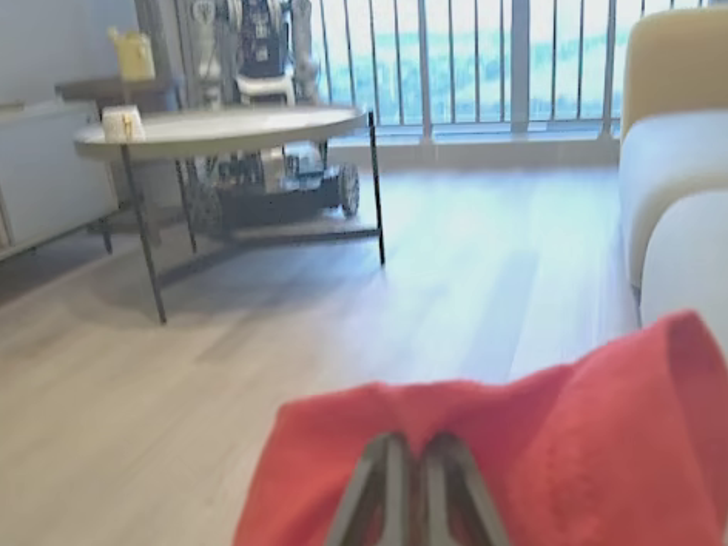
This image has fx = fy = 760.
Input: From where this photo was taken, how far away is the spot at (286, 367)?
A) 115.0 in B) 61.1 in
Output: B
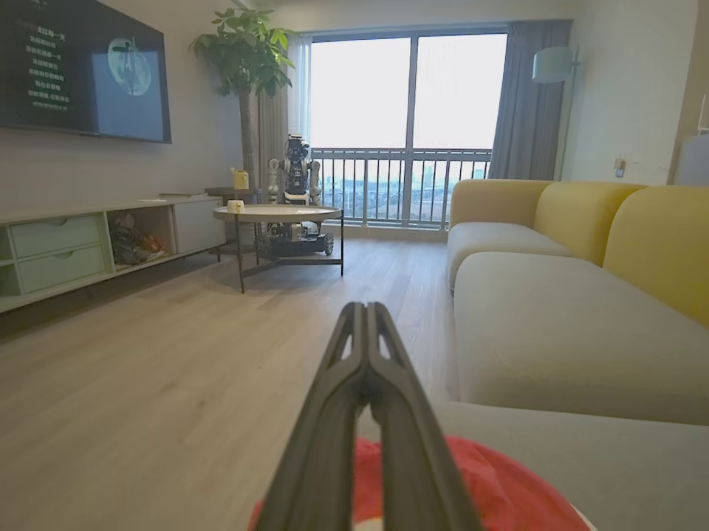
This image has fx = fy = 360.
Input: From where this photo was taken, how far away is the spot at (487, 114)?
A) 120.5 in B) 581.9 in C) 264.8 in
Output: A
